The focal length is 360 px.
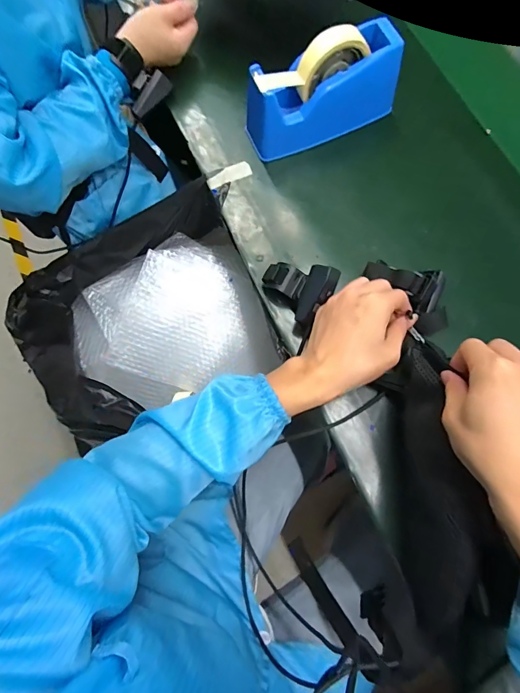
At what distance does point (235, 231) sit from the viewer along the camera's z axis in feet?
1.607

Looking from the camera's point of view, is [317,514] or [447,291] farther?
[317,514]

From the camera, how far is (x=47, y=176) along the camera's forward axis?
0.452 m

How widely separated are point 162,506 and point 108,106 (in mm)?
503

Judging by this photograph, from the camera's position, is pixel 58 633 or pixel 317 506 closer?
pixel 58 633

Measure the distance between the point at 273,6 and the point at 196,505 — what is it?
0.732m

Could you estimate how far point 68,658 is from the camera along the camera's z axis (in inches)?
8.46

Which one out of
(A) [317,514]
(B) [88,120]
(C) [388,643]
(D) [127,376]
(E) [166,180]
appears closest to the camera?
(C) [388,643]

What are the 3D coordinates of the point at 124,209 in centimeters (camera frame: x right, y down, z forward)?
(-23.9, -24.2, 63.9)

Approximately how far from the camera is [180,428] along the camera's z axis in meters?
0.321

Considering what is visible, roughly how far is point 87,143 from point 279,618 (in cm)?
74.9

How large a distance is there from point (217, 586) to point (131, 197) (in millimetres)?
637

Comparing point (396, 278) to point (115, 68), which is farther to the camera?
point (115, 68)

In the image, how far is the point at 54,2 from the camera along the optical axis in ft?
1.455

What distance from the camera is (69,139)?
0.459 meters

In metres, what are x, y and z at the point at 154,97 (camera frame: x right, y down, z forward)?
(-0.152, -0.359, 0.522)

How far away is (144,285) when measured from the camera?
53.2 centimetres

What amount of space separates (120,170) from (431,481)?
63.4cm

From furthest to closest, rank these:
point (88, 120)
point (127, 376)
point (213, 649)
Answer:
point (127, 376)
point (88, 120)
point (213, 649)

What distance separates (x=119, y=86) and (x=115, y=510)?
524mm

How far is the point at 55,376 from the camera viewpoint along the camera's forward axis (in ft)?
2.180

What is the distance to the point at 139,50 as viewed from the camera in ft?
1.605

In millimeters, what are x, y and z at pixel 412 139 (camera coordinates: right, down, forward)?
(210, -285, 497)
